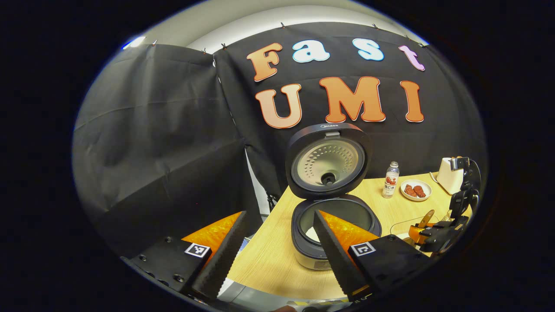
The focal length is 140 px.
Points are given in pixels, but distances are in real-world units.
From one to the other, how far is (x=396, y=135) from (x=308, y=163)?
2.046 feet

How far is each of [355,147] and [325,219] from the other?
24.5 cm

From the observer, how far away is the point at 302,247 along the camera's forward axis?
0.257 m

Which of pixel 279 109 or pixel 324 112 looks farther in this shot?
pixel 279 109

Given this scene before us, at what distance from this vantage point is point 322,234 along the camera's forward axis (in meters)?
0.106

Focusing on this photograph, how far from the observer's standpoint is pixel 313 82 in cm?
68.1

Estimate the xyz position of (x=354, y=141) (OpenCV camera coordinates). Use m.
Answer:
(0.175, -0.040, 0.278)

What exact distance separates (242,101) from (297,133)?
0.819m

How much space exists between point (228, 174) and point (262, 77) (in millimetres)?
792

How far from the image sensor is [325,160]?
349mm

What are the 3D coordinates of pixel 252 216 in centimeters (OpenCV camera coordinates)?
(-23.7, 62.2, 116.0)

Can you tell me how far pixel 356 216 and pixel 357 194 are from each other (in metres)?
0.311

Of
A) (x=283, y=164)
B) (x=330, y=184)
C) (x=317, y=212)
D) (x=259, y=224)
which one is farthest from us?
(x=259, y=224)

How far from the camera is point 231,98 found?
3.119 ft

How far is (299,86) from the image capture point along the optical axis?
72.8cm

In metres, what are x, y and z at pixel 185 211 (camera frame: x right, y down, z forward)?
(-0.445, 0.299, 0.515)

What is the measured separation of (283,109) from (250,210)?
98.4cm

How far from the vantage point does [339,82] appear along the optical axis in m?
0.607

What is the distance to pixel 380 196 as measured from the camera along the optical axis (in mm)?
524

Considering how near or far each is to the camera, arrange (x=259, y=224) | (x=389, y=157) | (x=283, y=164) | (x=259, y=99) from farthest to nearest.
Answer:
(x=259, y=224), (x=283, y=164), (x=259, y=99), (x=389, y=157)

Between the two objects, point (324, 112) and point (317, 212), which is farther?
point (324, 112)

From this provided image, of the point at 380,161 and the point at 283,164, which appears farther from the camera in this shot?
the point at 283,164

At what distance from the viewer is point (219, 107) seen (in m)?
0.881
